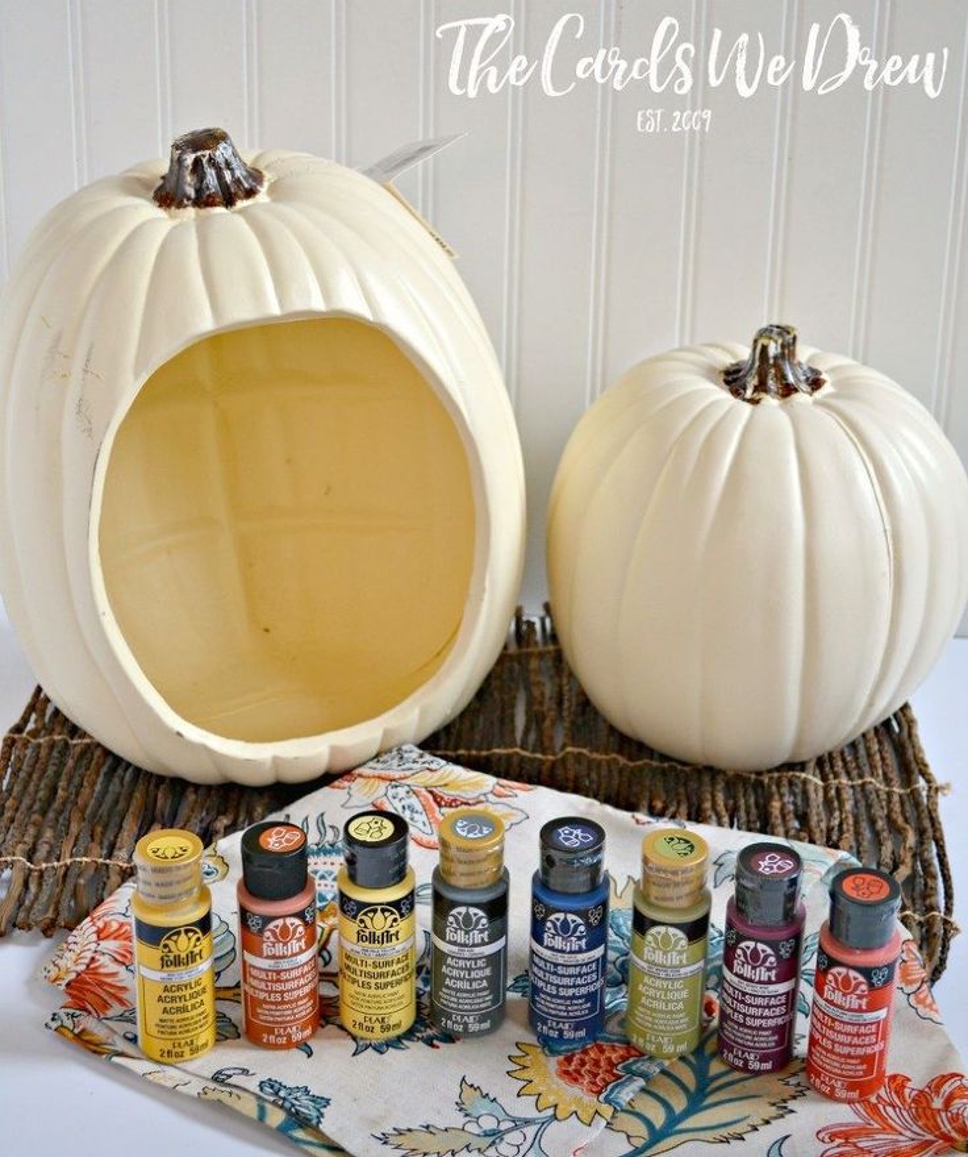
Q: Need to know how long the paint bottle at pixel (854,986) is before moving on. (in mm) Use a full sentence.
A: The overall length of the paint bottle at pixel (854,986) works out to 103 mm.
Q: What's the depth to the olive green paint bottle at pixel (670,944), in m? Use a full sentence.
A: Relative to the camera, the olive green paint bottle at pixel (670,944) sits at a depth of 1.064 m.
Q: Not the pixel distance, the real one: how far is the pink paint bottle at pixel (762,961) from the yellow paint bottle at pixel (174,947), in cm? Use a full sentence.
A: In the real scene, the pink paint bottle at pixel (762,961) and the yellow paint bottle at pixel (174,947) are separated by 26.3 cm, point to point.
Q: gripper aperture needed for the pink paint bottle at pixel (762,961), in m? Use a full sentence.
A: Width-wise, the pink paint bottle at pixel (762,961) comes in at 0.034 m.
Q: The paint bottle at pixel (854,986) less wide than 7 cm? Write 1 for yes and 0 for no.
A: 1
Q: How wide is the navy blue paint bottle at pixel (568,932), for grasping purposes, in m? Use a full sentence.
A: The real-world width of the navy blue paint bottle at pixel (568,932) is close to 0.034 m.
